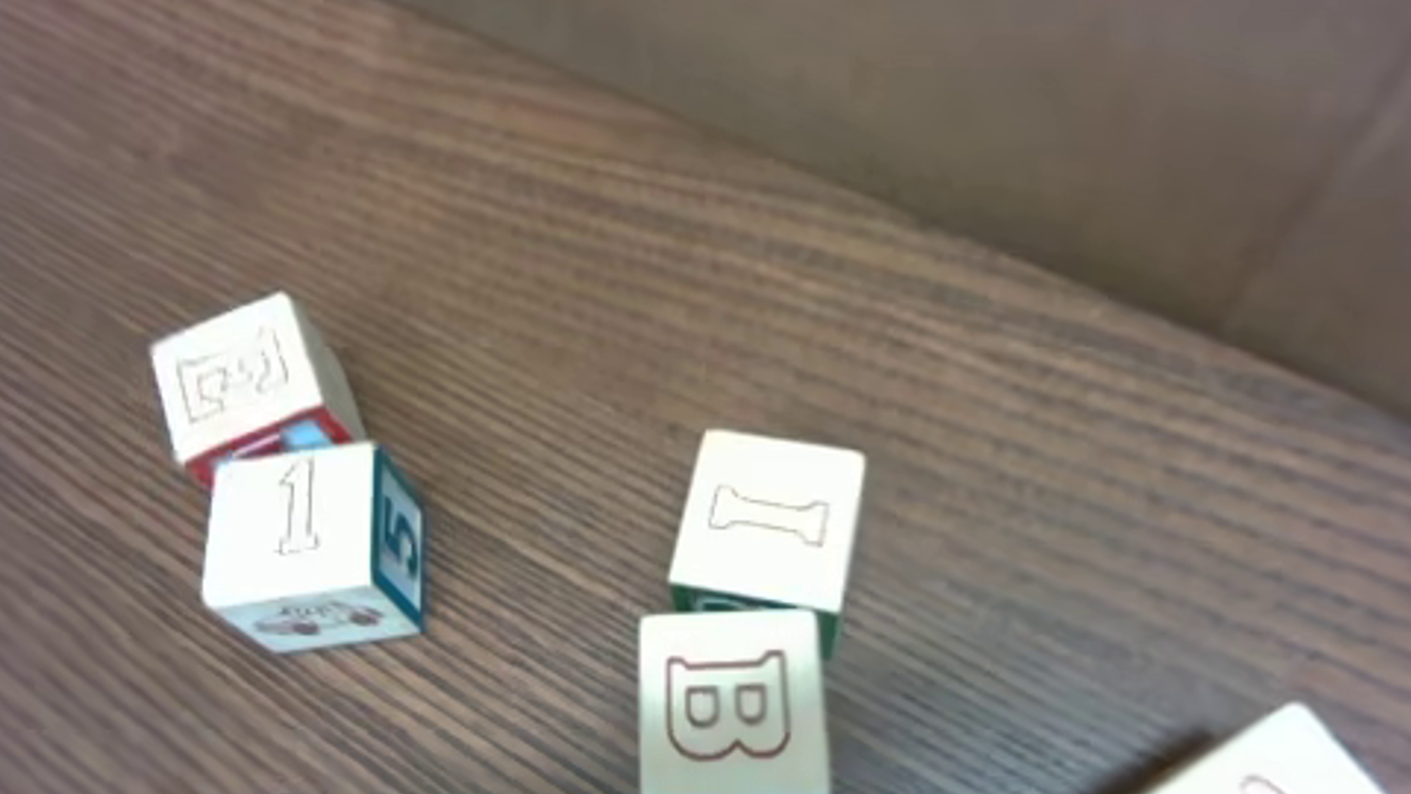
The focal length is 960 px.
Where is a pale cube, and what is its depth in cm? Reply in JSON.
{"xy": [313, 571], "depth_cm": 16.8}
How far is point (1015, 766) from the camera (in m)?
0.174
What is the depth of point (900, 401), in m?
0.210
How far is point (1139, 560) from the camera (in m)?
0.190
